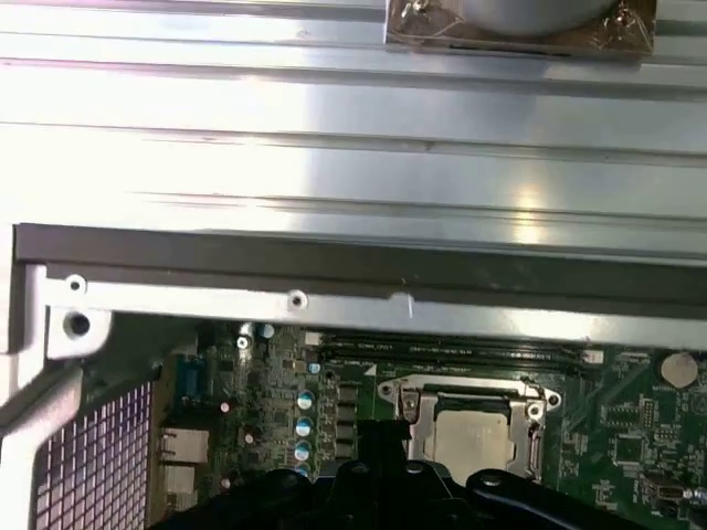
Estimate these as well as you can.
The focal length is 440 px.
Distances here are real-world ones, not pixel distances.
What's the as-the-crow-flies distance from point column 654, row 94 to point column 692, row 275? 23.7 cm
I'd like to know which is nearer the camera: point column 654, row 94 or point column 146, row 341. point column 146, row 341
Now determine: point column 692, row 275 or point column 178, row 199, which is farther from the camera? point column 178, row 199
